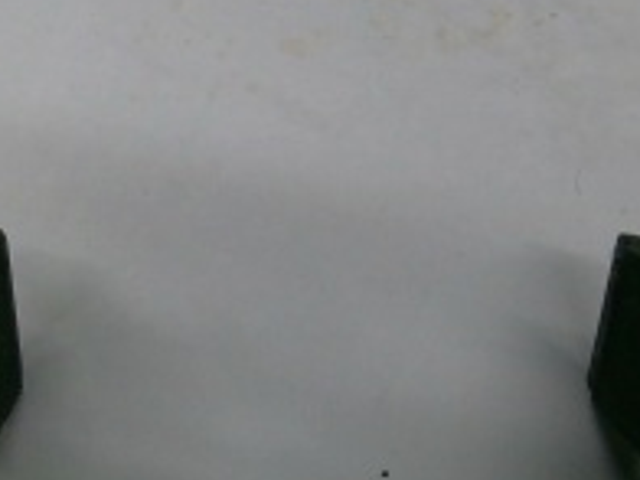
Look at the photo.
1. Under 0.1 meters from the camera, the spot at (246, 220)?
No
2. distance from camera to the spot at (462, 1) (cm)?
18 centimeters
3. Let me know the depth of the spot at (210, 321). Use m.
0.14 meters
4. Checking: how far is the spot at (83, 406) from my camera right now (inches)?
5 inches
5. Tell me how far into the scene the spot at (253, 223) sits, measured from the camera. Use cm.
15 centimeters
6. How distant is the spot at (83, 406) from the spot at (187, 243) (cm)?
4 centimeters
